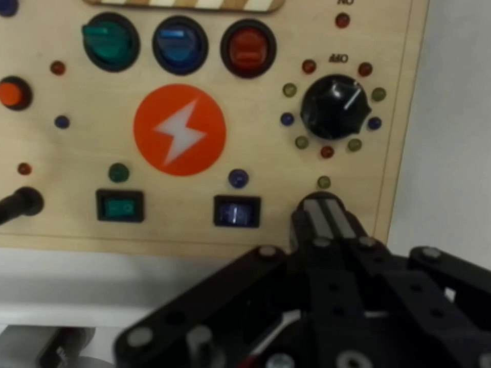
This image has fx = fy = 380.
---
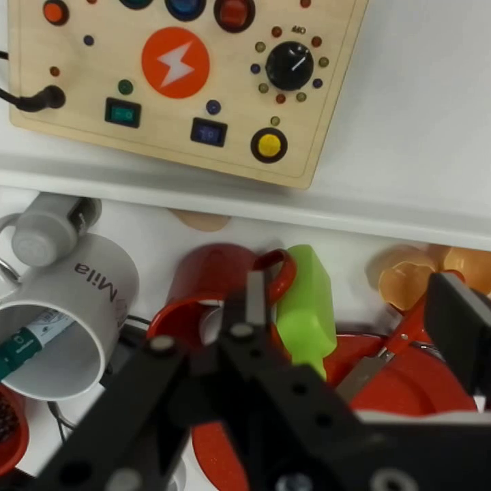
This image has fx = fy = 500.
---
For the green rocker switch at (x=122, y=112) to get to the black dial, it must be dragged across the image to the right.
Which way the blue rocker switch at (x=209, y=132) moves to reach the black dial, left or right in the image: right.
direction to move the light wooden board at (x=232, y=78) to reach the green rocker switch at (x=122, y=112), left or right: left
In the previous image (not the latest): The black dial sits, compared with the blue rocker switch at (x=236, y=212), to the right in the photo.
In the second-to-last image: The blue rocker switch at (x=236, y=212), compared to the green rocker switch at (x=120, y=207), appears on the right side in the image.
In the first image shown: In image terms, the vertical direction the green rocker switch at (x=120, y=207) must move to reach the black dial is up.
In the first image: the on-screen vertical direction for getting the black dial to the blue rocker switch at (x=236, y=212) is down
